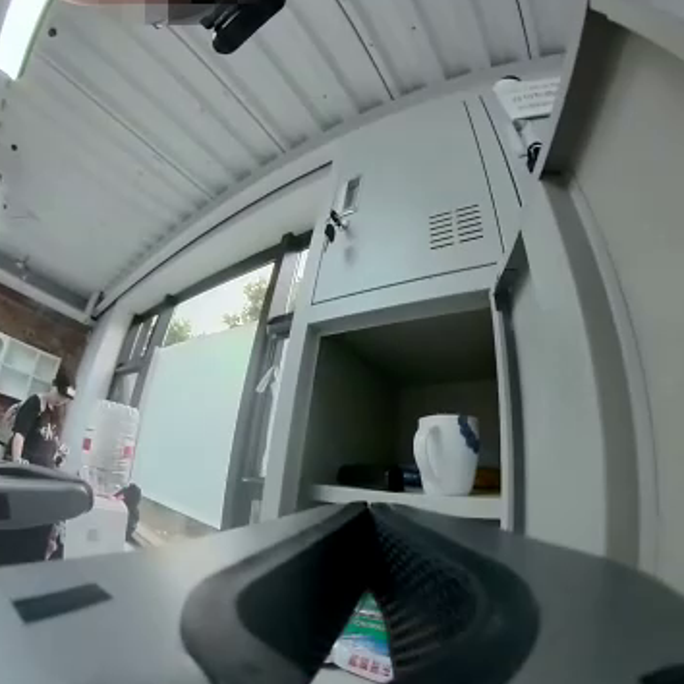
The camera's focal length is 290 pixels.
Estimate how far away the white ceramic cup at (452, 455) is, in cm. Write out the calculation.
Actual size ≈ 7.4 cm
Endpoints: (414, 455), (478, 455)
Apparent size = 478 − 414 = 64 px
Distance = focal length × actual size / apparent size = 290 × 7.4 / 64 = 33.5 cm
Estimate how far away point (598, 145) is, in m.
0.110
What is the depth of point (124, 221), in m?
2.058
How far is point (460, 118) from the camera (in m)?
0.420
